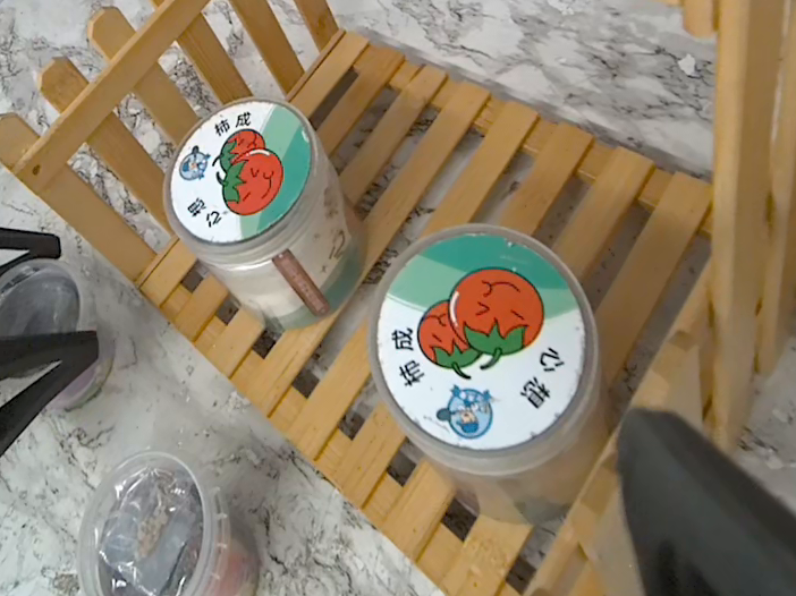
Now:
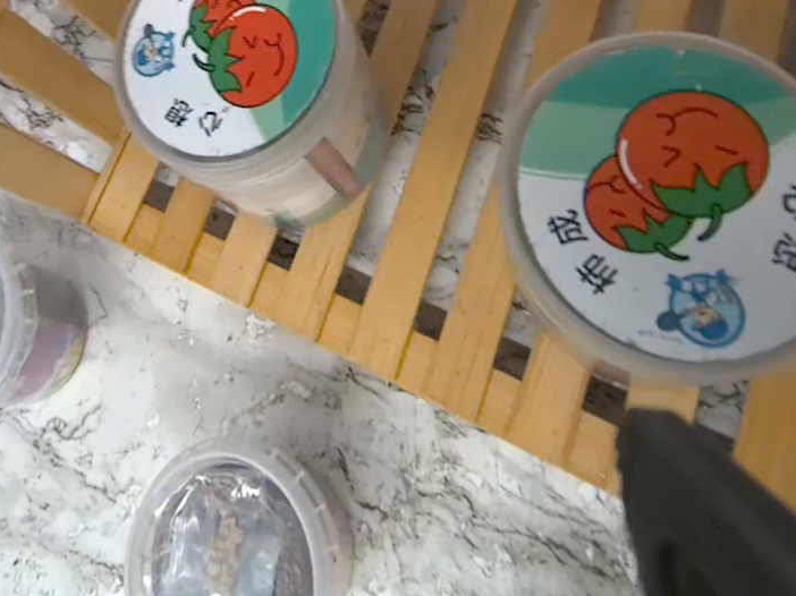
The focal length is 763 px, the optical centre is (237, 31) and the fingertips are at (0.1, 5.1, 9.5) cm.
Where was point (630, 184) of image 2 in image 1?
[451, 321]
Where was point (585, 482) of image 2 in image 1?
[437, 587]
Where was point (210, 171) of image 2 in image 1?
[204, 251]
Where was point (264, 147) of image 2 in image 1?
[241, 243]
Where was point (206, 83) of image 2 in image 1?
[219, 192]
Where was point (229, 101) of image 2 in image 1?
[229, 207]
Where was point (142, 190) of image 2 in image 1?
[181, 274]
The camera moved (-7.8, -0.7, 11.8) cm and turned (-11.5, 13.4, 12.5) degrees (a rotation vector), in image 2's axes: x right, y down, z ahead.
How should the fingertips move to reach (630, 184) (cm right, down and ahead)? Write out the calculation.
Match in image 1: (451, 321)
Lens distortion: small
Without the rotation = (451, 321) rotated by (11.5, -13.4, -12.5) degrees = (299, 119)
Disparity in x = 299 − 630 = -331 px
Pixels from centre = 299 − 237 = 62 px
Depth = (focal length × move right − pixels from centre × move ahead) / disparity = (763 × (-7.8) − 62 × 11.8) / (-331) = (-5951.4 − 731.6) / (-331) = -6683 / (-331) = 20.2 cm
Right of the camera ≈ 10.4 cm
Down from the camera ≈ 3.8 cm
From the fingertips = (right, down, depth) − fingertips = (10.4, 3.8, 20.2) − (0.1, 5.1, 9.5) = (10.3, -1.3, 10.7) cm
If I closed now, would that point be between the fingertips? no
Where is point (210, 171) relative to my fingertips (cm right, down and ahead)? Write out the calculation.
Match in image 1: (204, 251)
Lens distortion: small
Without the rotation = (204, 251) rotated by (11.5, -13.4, -12.5) degrees = (58, 118)
Disparity in x = 58 − 210 = -152 px
Pixels from centre = 58 − 237 = -179 px
Depth = (focal length × move right − pixels from centre × move ahead) / disparity = (763 × (-7.8) − (-179) × 11.8) / (-152) = (-5951.4 − (-2112.2)) / (-152) = -3839.2 / (-152) = 25.3 cm
Right of the camera ≈ -0.9 cm
Down from the camera ≈ 4.3 cm
From the fingertips = (right, down, depth) − fingertips = (-0.9, 4.3, 25.3) − (0.1, 5.1, 9.5) = (-1.0, -0.8, 15.8) cm
If I closed now, would that point be between the fingertips? no
